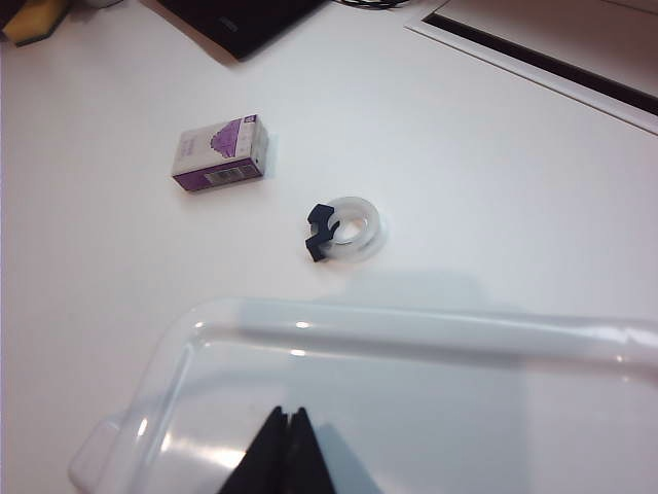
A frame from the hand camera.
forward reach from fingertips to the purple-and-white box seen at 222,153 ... 0.31 meters
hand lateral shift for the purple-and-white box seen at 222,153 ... 0.09 meters to the left
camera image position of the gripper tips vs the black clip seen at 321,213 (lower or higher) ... lower
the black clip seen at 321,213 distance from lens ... 0.33 meters
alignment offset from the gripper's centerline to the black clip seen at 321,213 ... 0.01 meters to the left / 0.07 meters down
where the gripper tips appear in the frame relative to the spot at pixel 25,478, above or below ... above
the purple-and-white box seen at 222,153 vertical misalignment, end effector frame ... 0.06 meters down
